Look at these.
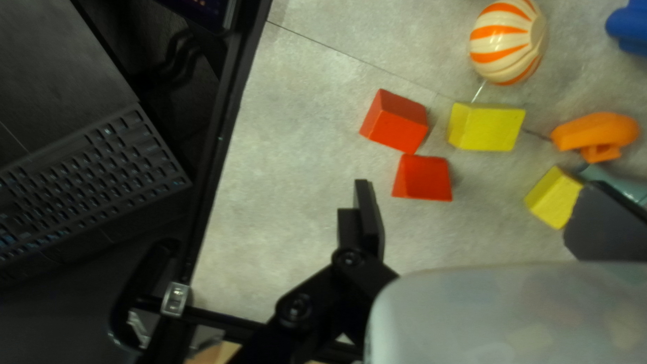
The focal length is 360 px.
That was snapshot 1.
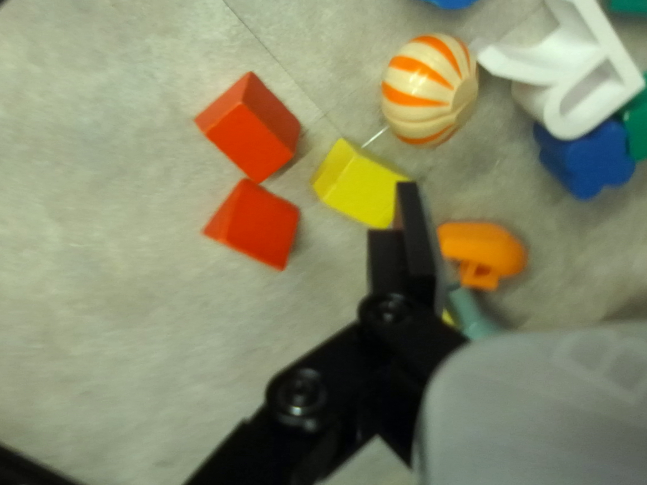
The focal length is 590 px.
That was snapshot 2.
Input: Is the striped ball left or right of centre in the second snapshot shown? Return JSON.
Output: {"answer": "right"}
